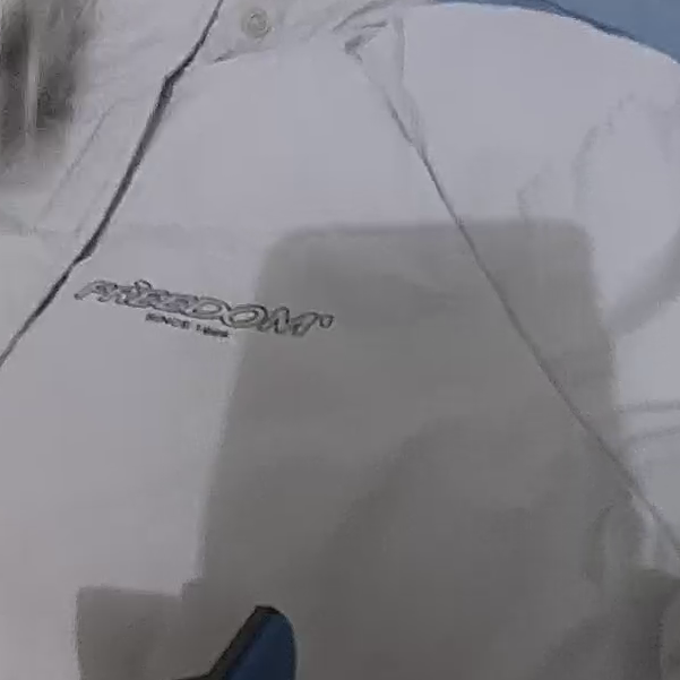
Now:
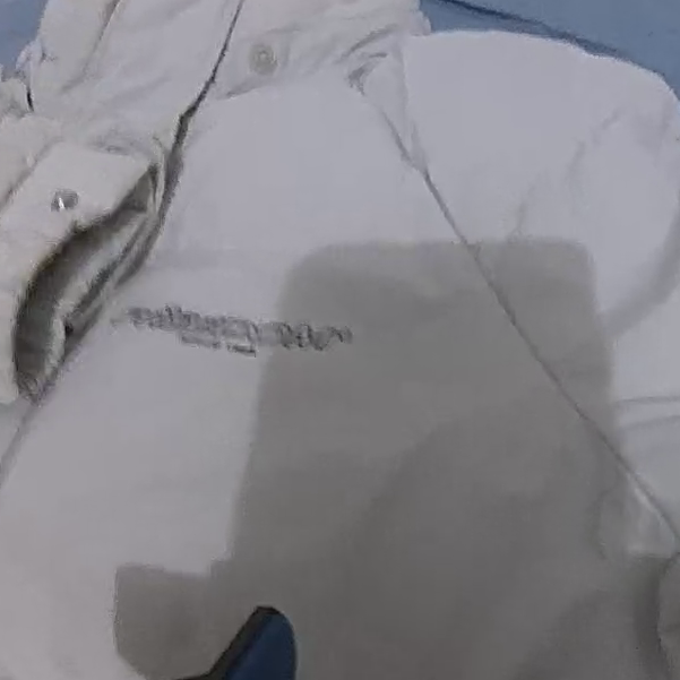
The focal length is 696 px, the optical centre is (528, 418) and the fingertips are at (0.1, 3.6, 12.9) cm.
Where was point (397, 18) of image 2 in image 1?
out of view
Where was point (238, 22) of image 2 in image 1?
out of view
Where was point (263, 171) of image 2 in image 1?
[248, 141]
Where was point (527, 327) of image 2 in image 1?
[526, 323]
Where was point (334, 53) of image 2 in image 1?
[332, 20]
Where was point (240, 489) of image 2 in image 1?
[211, 485]
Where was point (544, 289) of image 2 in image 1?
[546, 282]
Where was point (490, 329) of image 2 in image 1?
[486, 323]
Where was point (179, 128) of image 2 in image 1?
[162, 91]
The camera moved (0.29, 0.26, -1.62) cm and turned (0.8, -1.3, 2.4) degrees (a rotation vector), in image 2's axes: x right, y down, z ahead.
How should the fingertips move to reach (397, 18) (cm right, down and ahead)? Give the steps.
Same point in image 1: out of view, so can't triangulate
Depth by eye ≈ 24.8 cm
Right of the camera ≈ -5.4 cm
Down from the camera ≈ -16.4 cm
Offset = (right, down, depth) − fingertips = (-5.4, -16.4, 24.8) − (0.1, 3.6, 12.9) = (-5.5, -20.0, 11.9) cm
Between the fingers? no
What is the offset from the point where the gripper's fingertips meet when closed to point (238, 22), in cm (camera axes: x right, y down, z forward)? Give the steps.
Same point in image 1: out of view, so can't triangulate
Depth by eye ≈ 23.3 cm
Right of the camera ≈ -11.9 cm
Down from the camera ≈ -16.2 cm
Offset = (right, down, depth) − fingertips = (-11.9, -16.2, 23.3) − (0.1, 3.6, 12.9) = (-12.0, -19.8, 10.4) cm
Between the fingers? no
